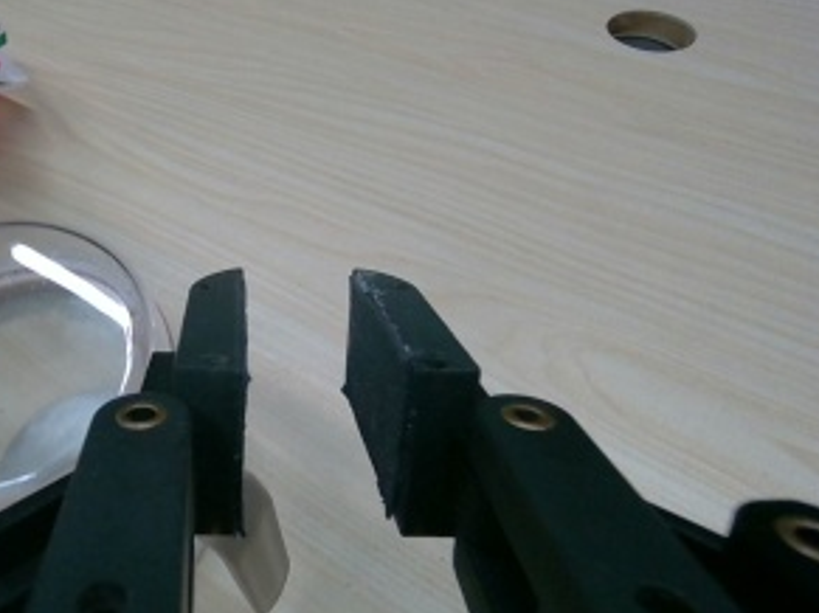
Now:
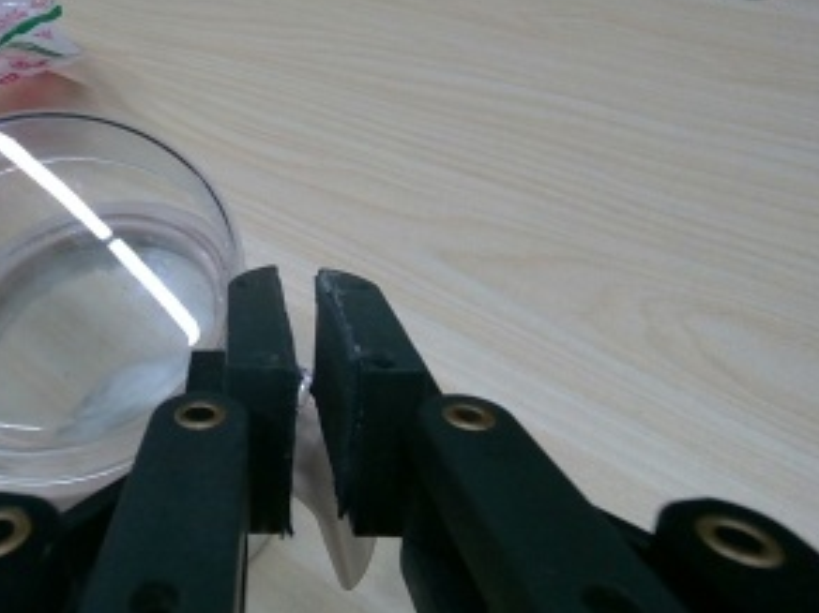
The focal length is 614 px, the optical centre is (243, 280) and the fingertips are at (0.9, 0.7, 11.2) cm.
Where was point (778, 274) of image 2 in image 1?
[660, 314]
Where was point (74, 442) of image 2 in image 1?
[5, 476]
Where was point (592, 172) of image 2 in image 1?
[505, 213]
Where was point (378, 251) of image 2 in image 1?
[306, 285]
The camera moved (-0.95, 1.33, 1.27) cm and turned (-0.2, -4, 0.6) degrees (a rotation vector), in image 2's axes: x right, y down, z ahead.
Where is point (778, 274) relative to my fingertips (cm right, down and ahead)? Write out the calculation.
Same point in image 1: (660, 314)
Lens distortion: small
Without the rotation = (660, 314) rotated by (0.2, 4, -0.6) degrees = (726, 309)
Shift in x = 726 - 778 = -52 px
Pixels from centre = 726 - 243 = 483 px
Depth = (focal length * move right - pixels from centre * move ahead) / shift = (614 * (-0.95) - 483 * 1.27) / (-52) = (-583.3 - 613.41) / (-52) = -1196.71 / (-52) = 23.0 cm
Right of the camera: about 20.2 cm
Down from the camera: about -0.3 cm
Offset = (right, down, depth) - fingertips = (20.2, -0.3, 23.0) - (0.9, 0.7, 11.2) = (19.3, -1.0, 11.8) cm
If I closed now, would that point be between the fingertips? no
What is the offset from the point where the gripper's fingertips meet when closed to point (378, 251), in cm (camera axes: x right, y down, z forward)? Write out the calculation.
Same point in image 1: (306, 285)
Lens distortion: small
Without the rotation = (306, 285) rotated by (0.2, 4, -0.6) degrees = (350, 282)
Shift in y = 282 - 251 = 31 px
Pixels from centre = 282 - 280 = 2 px
Depth = (focal length * move down - pixels from centre * move ahead) / shift = (614 * 1.33 - 2 * 1.27) / 31 = (816.62 - 2.54) / 31 = 814.08 / 31 = 26.3 cm
Right of the camera = (x - centre x) * depth / focal length = (378 - 243) * 26.3 / 614 = 5.8 cm
Down from the camera = (y - centre y) * depth / focal length = (251 - 280) * 26.3 / 614 = -1.2 cm
Offset = (right, down, depth) - fingertips = (5.8, -1.2, 26.3) - (0.9, 0.7, 11.2) = (4.9, -1.9, 15.1) cm
If I closed now, would that point be between the fingertips? no
